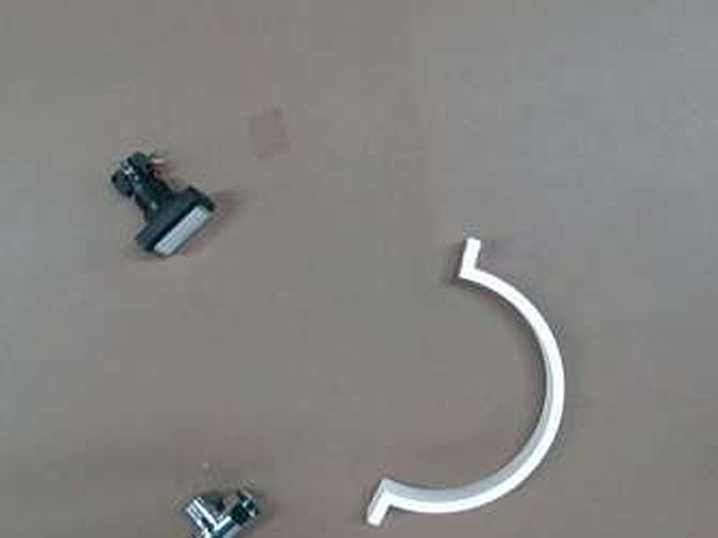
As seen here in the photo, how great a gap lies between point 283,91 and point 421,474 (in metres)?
0.268

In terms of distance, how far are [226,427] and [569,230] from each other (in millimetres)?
260

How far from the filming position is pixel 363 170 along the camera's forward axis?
0.548 meters

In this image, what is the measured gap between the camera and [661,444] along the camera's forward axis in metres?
0.542

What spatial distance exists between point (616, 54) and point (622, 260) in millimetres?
130

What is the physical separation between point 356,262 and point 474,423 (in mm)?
131

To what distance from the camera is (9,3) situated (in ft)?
1.821

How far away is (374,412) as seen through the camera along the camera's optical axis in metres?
0.548

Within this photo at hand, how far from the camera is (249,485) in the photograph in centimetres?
55.0

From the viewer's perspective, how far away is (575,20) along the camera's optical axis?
54.5 centimetres

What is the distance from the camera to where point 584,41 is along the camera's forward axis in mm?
544

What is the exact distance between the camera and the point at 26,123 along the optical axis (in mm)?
555

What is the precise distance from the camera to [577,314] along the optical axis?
54.4cm

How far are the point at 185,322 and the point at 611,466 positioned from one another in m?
0.297

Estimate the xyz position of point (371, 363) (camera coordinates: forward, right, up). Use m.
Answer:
(0.548, 0.008, -0.063)

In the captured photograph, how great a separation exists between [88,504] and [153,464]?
0.055m

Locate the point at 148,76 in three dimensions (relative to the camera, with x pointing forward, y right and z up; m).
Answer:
(0.552, -0.139, 0.127)

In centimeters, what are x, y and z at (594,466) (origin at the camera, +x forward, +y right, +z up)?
(54.3, 15.4, -13.0)
